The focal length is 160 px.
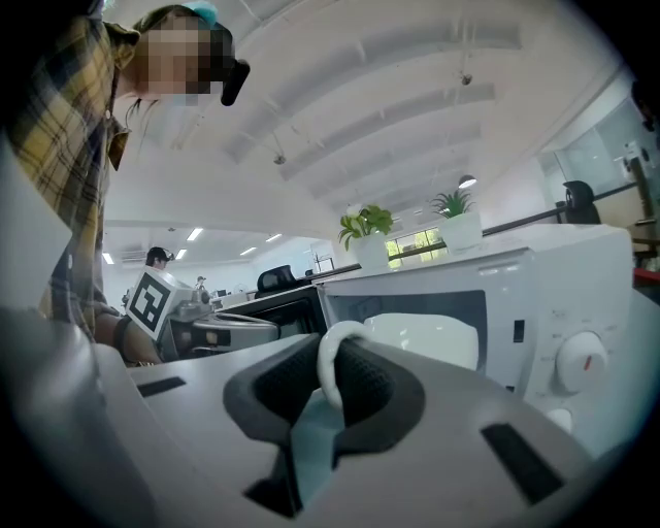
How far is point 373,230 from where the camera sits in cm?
30.2

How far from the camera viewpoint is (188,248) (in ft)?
11.69

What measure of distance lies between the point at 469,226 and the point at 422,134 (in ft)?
14.02

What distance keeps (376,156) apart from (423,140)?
1225 mm

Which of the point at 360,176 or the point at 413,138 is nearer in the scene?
the point at 413,138

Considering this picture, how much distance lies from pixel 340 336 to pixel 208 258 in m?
5.40

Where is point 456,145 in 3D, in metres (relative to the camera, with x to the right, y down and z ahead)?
(3.278, -2.986, 2.857)

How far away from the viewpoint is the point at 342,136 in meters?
2.84

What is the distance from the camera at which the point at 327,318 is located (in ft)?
1.11

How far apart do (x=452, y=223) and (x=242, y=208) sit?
134.04 inches

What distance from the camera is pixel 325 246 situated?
5.84m

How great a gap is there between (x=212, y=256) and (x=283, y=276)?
4.34 metres

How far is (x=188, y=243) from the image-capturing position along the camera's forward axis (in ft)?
11.62

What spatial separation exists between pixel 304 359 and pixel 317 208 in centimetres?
537.7

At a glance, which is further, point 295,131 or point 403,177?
point 403,177

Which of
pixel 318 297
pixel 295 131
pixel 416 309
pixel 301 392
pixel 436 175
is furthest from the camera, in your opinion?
pixel 436 175

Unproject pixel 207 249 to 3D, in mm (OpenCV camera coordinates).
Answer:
(-3726, -318, 3965)

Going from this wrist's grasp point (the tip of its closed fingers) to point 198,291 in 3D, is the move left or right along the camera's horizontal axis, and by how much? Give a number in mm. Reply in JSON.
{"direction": "left", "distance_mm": 176}

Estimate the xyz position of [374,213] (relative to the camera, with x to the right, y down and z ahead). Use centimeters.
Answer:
(9.0, -9.4, 30.7)

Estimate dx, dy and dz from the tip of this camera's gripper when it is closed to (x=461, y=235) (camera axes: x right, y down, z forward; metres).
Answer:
(0.192, -0.087, 0.076)

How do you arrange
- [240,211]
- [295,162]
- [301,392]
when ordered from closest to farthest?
[301,392] < [240,211] < [295,162]

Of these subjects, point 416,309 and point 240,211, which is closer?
point 416,309

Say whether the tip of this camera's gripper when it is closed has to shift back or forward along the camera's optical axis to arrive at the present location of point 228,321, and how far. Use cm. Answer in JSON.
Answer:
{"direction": "forward", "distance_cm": 5.7}

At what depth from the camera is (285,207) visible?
3903 mm

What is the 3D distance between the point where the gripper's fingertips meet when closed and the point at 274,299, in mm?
220

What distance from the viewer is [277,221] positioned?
12.082 feet

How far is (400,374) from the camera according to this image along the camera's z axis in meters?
0.06
